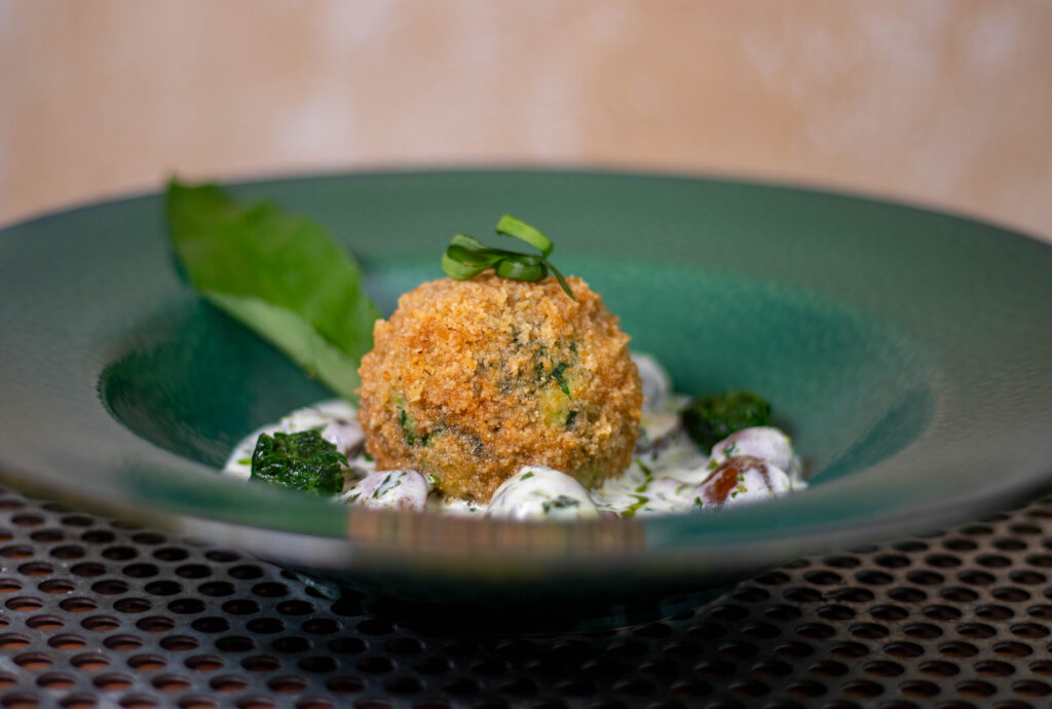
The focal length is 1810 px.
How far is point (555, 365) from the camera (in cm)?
34.5
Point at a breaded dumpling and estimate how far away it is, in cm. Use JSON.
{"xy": [498, 385], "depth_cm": 34.2}
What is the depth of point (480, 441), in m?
0.344
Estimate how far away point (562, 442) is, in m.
0.343
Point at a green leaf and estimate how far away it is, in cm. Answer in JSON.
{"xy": [275, 278], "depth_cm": 40.9}
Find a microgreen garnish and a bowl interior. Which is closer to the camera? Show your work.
Microgreen garnish: pixel (501, 259), depth ≈ 35.2 cm
Bowl interior: pixel (661, 315), depth ≈ 41.8 cm
Comparison: 35.2 < 41.8
Closer: microgreen garnish
